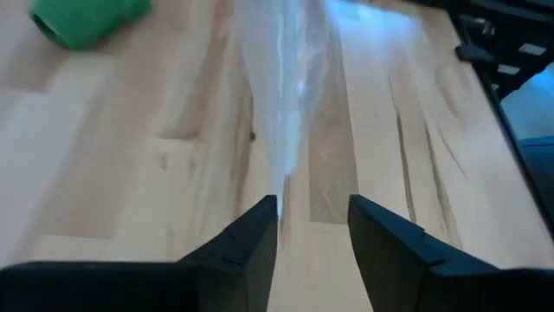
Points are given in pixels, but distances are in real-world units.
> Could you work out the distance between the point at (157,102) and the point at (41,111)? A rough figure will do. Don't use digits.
Eight centimetres
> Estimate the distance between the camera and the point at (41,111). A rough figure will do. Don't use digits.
Twenty-one centimetres
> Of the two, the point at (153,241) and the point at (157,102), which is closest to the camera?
The point at (153,241)
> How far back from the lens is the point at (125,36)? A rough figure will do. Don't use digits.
Twenty-seven centimetres
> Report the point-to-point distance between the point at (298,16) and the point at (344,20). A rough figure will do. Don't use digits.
Six centimetres
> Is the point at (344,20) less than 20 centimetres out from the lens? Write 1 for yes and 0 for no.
0
